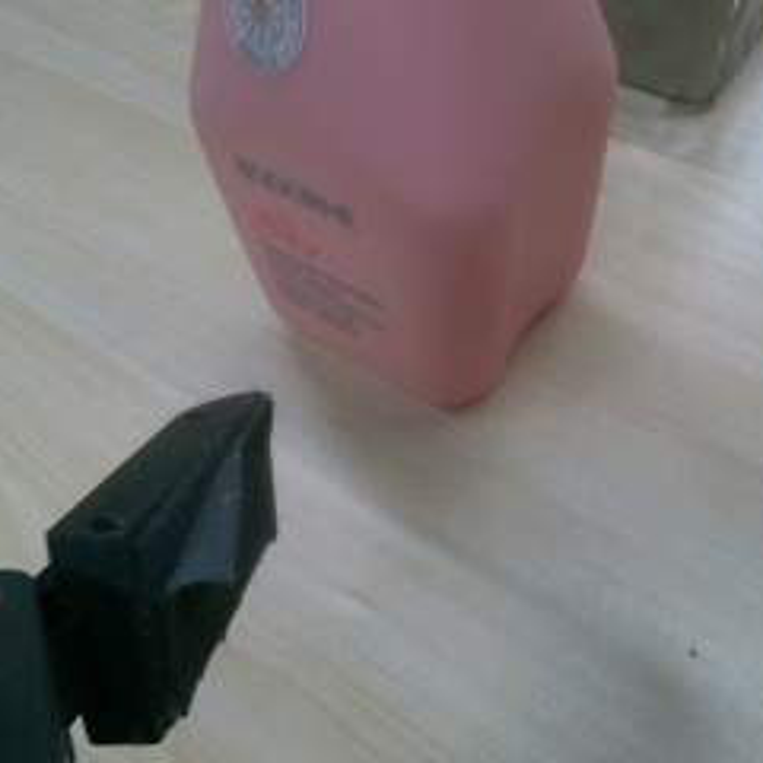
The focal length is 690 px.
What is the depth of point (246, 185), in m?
0.137
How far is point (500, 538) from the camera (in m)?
0.155
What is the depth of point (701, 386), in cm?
17.6
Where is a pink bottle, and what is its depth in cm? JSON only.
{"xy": [398, 119], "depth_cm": 10.8}
